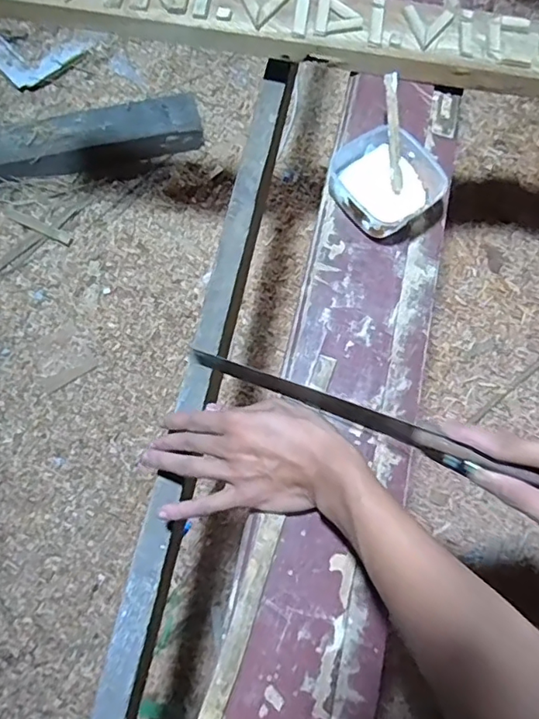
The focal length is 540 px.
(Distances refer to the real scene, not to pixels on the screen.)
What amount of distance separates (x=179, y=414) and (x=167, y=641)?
63.7 cm

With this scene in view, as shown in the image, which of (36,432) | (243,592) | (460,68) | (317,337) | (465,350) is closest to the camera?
(243,592)

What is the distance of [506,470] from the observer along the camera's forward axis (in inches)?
15.65

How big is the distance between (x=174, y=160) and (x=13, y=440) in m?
0.670

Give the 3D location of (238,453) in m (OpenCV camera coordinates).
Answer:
(-0.025, 0.073, 0.439)

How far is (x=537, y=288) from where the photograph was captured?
94.7cm

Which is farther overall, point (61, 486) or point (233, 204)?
point (61, 486)

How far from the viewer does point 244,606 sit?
43.4cm

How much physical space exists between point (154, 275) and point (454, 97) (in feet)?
2.313

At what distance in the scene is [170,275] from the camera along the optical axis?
111.8 centimetres

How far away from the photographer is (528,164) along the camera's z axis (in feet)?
3.361

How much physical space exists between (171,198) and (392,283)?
77.3 cm

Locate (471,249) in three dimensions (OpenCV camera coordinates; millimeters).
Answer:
(372, -206, 989)

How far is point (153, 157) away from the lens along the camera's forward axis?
118.1 centimetres

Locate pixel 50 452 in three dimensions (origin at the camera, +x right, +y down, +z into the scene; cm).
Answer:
(-41.6, 17.3, 104.8)

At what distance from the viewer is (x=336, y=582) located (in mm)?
450

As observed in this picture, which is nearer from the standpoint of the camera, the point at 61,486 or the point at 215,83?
the point at 61,486

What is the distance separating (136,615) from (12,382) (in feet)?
2.456

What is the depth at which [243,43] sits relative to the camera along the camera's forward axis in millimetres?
561

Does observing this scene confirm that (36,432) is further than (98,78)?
No

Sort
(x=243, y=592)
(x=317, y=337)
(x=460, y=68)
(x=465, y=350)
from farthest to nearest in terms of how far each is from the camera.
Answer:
1. (x=465, y=350)
2. (x=460, y=68)
3. (x=317, y=337)
4. (x=243, y=592)

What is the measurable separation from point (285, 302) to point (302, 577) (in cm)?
65.6

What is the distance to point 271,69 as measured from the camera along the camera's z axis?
61.1 cm
